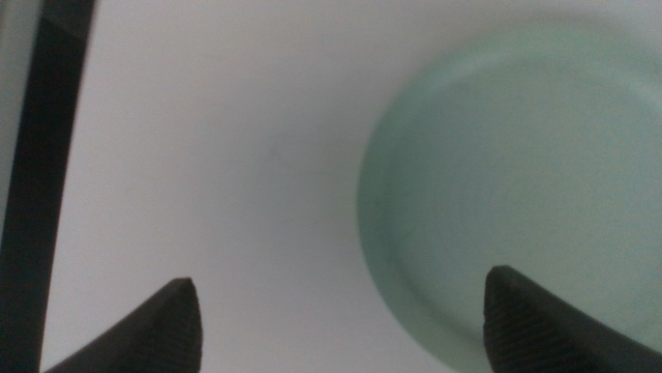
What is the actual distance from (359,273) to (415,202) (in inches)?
1.89

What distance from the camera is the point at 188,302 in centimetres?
10.9

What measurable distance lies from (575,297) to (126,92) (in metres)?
0.267

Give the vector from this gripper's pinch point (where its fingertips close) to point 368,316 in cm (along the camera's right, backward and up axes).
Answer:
(1.4, -13.0, -3.9)

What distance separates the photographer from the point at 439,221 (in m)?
0.247

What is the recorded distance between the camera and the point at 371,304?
0.249m

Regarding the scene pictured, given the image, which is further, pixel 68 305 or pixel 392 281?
pixel 68 305

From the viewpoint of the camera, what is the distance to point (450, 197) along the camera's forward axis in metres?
0.247

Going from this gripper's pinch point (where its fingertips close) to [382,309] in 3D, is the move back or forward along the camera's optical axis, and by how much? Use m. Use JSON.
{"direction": "forward", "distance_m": 0.129}

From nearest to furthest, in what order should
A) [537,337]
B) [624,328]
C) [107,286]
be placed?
[537,337] < [624,328] < [107,286]

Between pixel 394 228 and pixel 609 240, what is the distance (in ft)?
0.352

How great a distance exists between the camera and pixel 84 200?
0.880ft

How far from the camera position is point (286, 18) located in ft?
0.866

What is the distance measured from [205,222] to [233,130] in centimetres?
5.4

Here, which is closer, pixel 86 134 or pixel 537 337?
pixel 537 337

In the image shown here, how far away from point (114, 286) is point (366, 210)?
0.148 m

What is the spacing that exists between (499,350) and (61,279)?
24.9 cm

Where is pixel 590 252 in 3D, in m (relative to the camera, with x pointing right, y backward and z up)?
(0.128, -0.237, -0.032)

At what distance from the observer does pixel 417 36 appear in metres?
0.255

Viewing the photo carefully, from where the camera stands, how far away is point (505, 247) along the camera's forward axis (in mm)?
243

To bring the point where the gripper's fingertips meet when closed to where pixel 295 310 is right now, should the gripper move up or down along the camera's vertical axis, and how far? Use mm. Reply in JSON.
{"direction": "down", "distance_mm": 37}

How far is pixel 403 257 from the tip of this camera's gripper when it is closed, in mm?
133

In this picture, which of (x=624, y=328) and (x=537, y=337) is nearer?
(x=537, y=337)

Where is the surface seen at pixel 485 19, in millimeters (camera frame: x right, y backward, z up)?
(80, -252, 91)

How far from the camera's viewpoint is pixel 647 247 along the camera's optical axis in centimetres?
23.5

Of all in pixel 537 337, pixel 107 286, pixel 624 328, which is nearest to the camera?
pixel 537 337

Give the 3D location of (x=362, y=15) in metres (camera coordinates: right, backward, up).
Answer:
(0.015, -0.259, 0.096)
